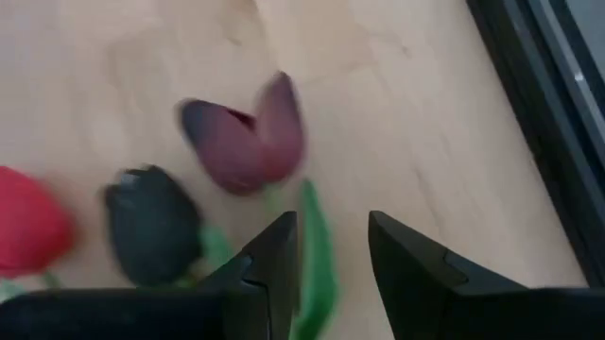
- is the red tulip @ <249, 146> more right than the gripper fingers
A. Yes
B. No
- B
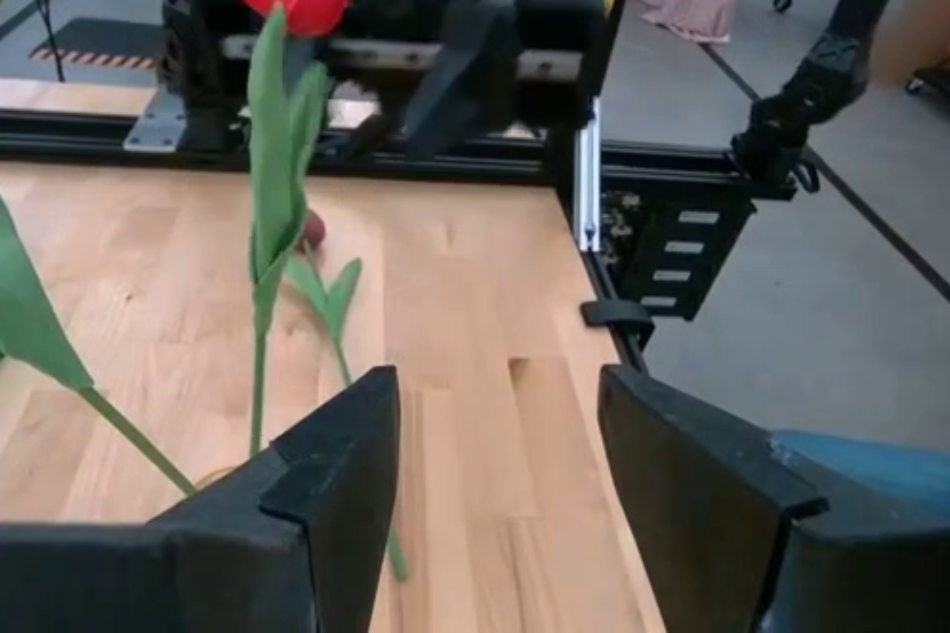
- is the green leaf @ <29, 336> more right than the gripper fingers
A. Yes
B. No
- B
